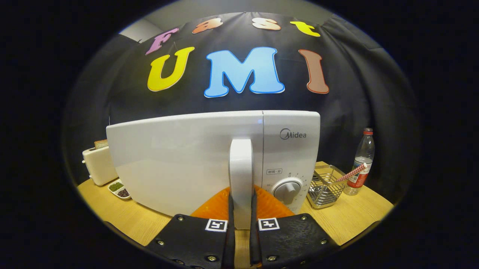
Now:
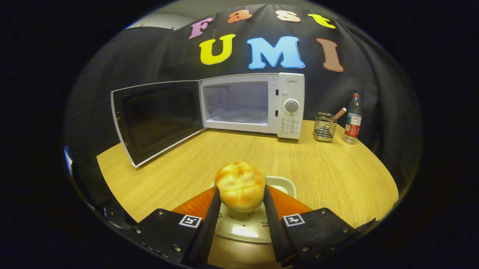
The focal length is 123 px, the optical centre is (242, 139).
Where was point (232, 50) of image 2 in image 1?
[186, 70]
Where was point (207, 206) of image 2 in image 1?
on the gripper
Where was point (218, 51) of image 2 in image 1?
[169, 72]
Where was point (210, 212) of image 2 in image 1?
on the gripper
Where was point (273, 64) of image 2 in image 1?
[239, 89]
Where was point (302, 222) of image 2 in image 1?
on the gripper
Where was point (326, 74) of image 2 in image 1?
[310, 100]
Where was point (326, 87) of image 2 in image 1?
hidden
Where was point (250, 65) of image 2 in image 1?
[207, 92]
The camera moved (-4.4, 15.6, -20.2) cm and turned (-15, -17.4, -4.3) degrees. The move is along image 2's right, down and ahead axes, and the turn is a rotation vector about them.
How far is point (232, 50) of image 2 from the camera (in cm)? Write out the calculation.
In image 1: (186, 70)
Lens distortion: too large to triangulate
Depth: about 60.6 cm
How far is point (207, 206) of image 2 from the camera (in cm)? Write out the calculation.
In image 1: it moves with the camera, so can't triangulate
Depth: about 9.2 cm
